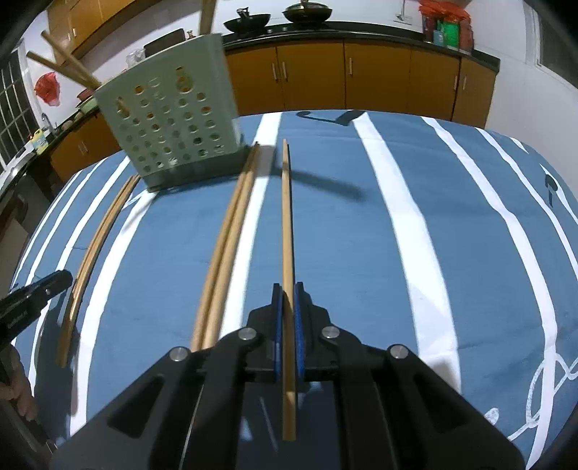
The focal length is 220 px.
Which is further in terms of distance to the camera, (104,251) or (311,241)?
(104,251)

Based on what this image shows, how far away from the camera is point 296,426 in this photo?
0.268 ft

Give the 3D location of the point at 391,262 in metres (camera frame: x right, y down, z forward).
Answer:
(0.068, 0.018, 0.134)

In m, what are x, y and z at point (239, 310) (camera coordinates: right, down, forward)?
(-0.029, 0.045, 0.127)

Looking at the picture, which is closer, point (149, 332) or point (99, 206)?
point (149, 332)

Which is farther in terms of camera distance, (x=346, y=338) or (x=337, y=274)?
(x=337, y=274)

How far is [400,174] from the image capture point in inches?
7.49

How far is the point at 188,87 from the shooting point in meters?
0.139

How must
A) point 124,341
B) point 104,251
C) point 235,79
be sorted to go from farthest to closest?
point 235,79, point 104,251, point 124,341

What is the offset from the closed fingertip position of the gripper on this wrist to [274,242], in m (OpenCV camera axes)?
(-0.010, -0.032, 0.027)

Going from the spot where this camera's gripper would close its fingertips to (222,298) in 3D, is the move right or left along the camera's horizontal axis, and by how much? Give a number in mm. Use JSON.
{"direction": "left", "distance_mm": 42}

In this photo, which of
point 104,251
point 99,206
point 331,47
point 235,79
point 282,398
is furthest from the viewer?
point 235,79

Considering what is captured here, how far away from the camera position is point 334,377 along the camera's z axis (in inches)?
2.39

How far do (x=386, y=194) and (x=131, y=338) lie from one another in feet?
0.760

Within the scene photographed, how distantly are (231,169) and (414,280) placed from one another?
192 mm

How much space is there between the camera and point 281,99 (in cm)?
115.2

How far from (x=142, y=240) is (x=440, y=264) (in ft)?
0.806

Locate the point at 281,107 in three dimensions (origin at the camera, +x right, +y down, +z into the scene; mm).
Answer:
(-35, -780, 1198)

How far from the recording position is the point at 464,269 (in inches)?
4.75

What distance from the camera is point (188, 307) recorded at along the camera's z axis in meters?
0.131

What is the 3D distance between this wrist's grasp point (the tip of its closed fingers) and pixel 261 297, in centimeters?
1.7

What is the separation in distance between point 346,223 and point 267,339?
0.361ft

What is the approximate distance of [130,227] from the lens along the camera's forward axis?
0.190 meters

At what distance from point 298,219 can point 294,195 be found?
28 mm

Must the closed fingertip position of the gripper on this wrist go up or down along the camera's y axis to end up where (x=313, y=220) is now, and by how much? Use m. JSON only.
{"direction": "up", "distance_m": 0.048}

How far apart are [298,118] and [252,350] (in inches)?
12.00

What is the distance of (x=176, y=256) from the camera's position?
0.159 m
